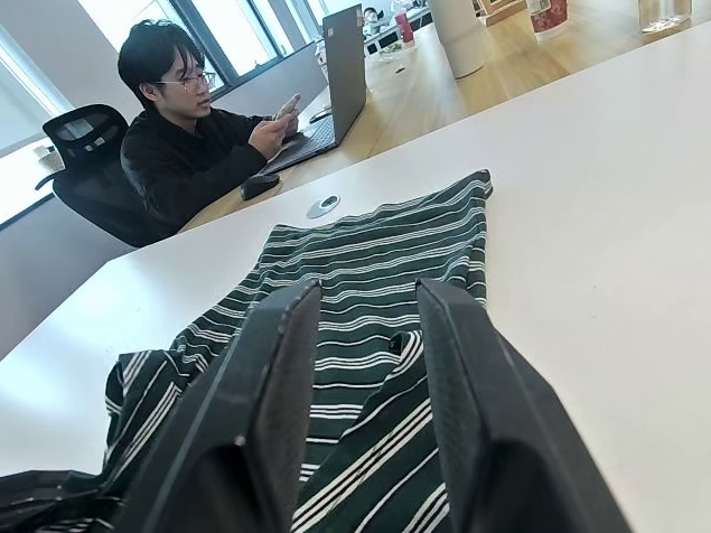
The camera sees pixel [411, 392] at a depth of 19 centimeters.
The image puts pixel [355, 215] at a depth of 40 centimeters.
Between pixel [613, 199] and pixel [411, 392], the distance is 20 centimeters.
